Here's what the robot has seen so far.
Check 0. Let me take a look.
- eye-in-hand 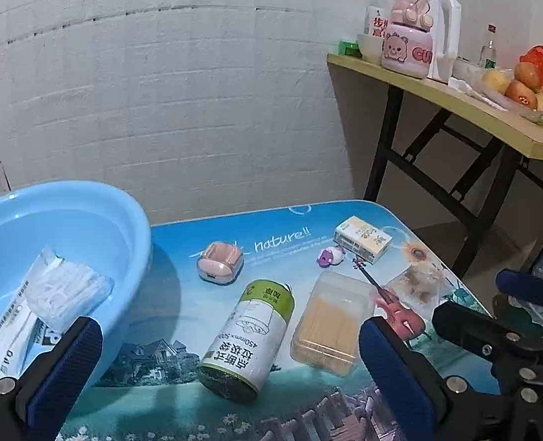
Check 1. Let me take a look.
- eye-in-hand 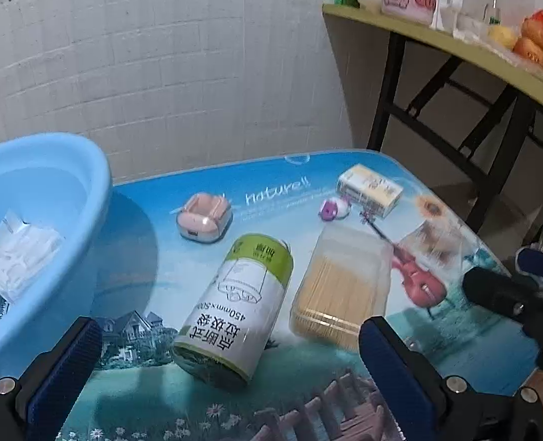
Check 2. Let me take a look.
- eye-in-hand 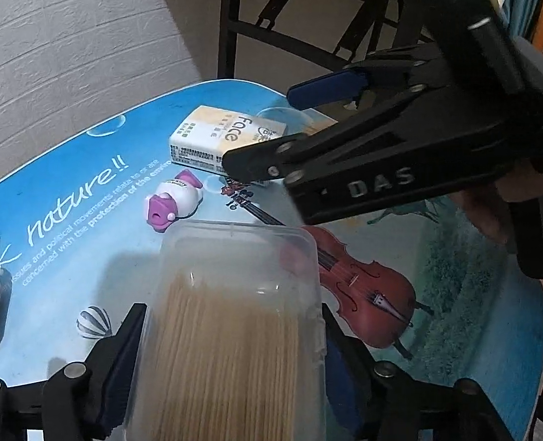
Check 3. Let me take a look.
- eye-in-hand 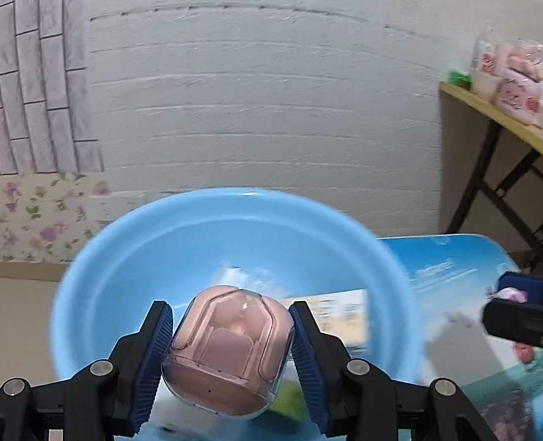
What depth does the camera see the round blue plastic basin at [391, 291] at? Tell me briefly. 21.7 cm, roughly.
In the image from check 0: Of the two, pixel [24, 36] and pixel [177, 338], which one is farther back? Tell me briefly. Pixel [24, 36] is the farther one.
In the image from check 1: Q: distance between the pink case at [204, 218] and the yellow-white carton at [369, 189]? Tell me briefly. Looks like 17.3 cm.
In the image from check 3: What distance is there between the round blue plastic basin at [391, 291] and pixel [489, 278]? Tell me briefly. The distance is about 28.9 cm.
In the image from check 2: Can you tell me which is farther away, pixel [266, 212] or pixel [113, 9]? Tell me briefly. Pixel [113, 9] is the more distant one.
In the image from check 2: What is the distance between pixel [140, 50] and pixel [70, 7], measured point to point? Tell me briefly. Close to 20.6 cm.
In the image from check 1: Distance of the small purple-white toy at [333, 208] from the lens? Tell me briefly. Roughly 28.8 cm.
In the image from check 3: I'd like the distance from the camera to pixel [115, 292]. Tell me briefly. About 22.1 cm from the camera.
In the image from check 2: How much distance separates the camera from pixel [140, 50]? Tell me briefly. Around 56.6 cm.
